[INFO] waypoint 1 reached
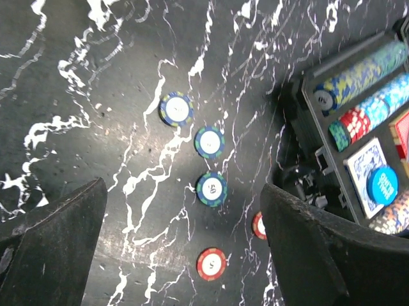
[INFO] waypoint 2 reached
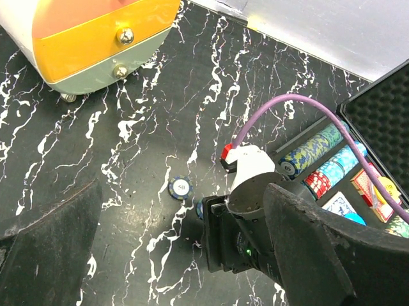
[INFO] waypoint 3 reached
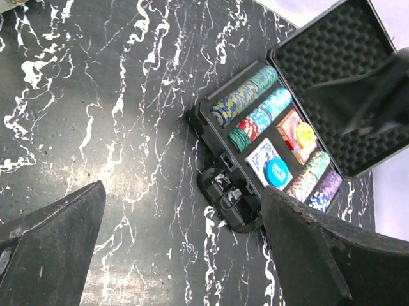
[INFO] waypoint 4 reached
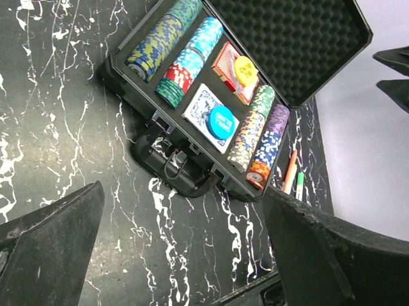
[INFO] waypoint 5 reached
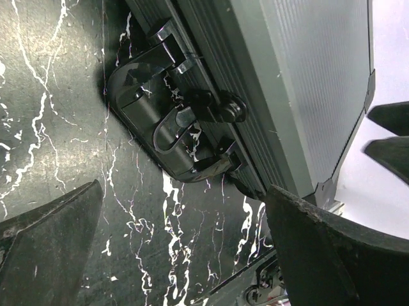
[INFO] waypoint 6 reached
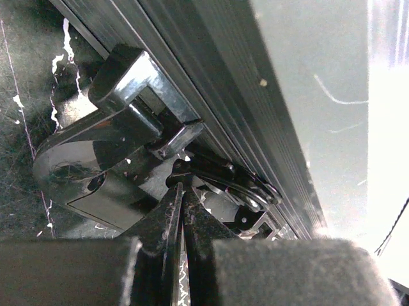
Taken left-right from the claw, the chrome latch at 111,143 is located 0.02 m to the left.
